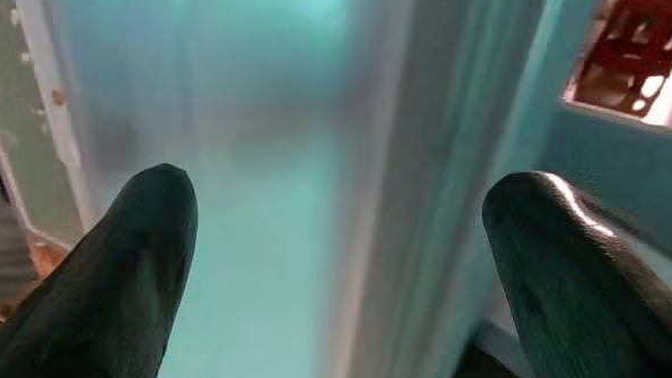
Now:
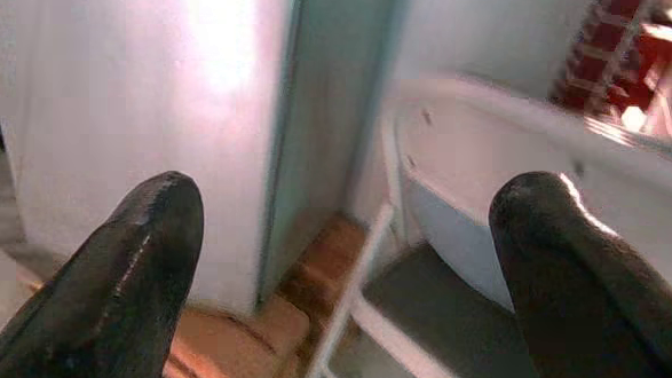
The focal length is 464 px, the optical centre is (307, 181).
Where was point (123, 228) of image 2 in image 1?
on the gripper
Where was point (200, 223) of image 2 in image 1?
on the gripper
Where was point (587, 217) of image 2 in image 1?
on the gripper
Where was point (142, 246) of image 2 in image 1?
on the gripper
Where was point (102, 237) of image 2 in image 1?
on the gripper
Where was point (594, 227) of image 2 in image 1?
on the gripper
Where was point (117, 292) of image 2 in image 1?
on the gripper
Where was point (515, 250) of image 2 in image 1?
on the gripper
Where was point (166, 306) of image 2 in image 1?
on the gripper
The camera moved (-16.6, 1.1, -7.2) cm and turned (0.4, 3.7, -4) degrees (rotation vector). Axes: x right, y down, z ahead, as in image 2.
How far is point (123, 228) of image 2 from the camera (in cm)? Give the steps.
Match in image 1: it moves with the camera, so can't triangulate
Estimated depth ≈ 7.3 cm
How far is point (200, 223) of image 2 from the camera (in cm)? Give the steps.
Match in image 1: it moves with the camera, so can't triangulate
Estimated depth ≈ 10.2 cm
